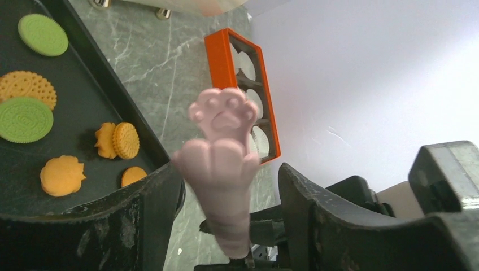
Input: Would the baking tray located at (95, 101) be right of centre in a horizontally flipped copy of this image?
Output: Yes.
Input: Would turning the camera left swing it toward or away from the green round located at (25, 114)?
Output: Toward.
